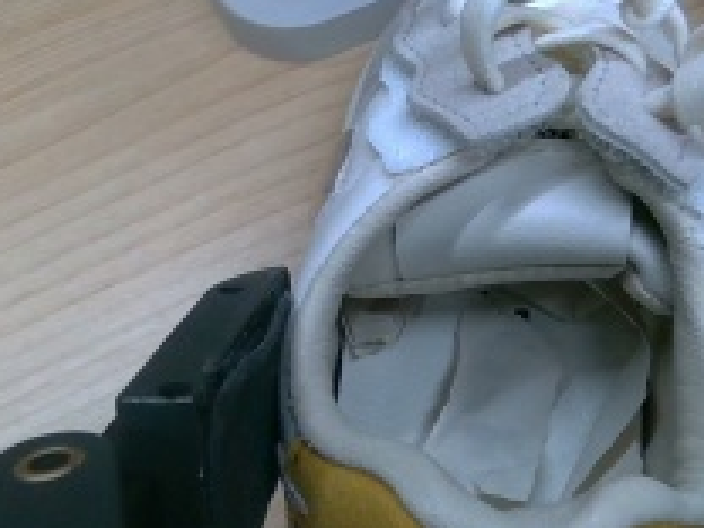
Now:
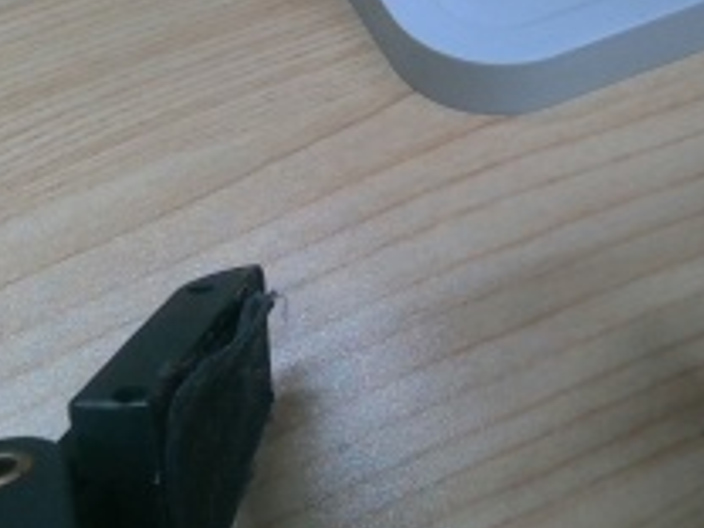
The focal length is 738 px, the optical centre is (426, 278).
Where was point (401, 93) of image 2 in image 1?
[230, 48]
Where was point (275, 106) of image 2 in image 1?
[141, 60]
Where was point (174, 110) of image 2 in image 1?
[69, 64]
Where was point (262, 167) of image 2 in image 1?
[131, 103]
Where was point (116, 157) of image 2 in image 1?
[29, 99]
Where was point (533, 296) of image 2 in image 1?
[308, 183]
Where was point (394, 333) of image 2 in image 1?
[215, 210]
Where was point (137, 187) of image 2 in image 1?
[44, 120]
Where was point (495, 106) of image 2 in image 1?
[294, 56]
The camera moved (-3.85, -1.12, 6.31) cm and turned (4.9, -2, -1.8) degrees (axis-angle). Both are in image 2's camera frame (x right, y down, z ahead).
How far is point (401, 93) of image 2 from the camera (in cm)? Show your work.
In image 1: (230, 48)
Lens distortion: small
Corrected for the turn = (230, 48) rotated by (-4.9, 2, 1.8) degrees = (268, 112)
Shift in x = 268 - 401 = -133 px
Pixels from centre = 268 - 426 = -158 px
Depth = (focal length · move right - pixels from centre · move ahead) / shift = (738 · (-3.85) - (-158) · 6.31) / (-133) = (-2841.3 - (-996.98)) / (-133) = -1844.32 / (-133) = 13.9 cm
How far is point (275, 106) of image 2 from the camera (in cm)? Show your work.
In image 1: (141, 60)
Lens distortion: small
Corrected for the turn = (141, 60) rotated by (-4.9, 2, 1.8) degrees = (182, 121)
Shift in x = 182 - 275 = -93 px
Pixels from centre = 182 - 426 = -244 px
Depth = (focal length · move right - pixels from centre · move ahead) / shift = (738 · (-3.85) - (-244) · 6.31) / (-93) = (-2841.3 - (-1539.64)) / (-93) = -1301.66 / (-93) = 14.0 cm
